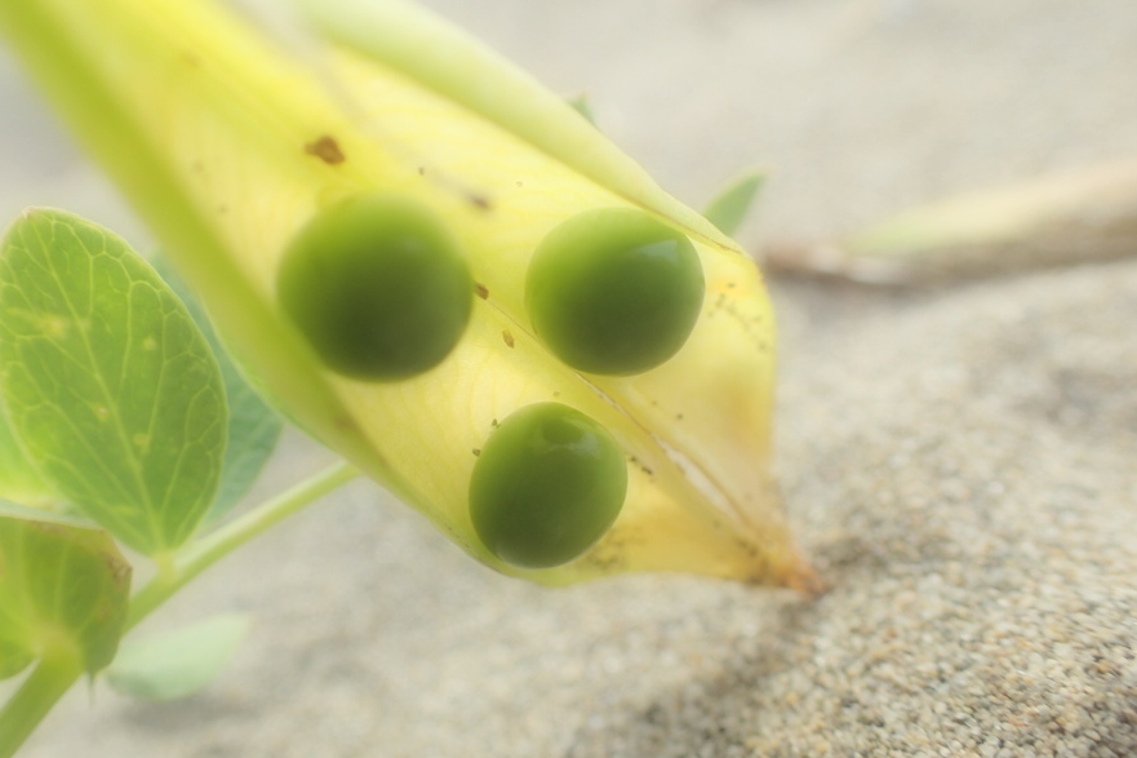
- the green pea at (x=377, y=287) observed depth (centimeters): 3
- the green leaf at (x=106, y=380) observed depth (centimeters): 4
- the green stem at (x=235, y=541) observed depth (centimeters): 4
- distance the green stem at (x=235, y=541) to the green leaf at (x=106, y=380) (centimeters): 1
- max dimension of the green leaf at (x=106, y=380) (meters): 0.01
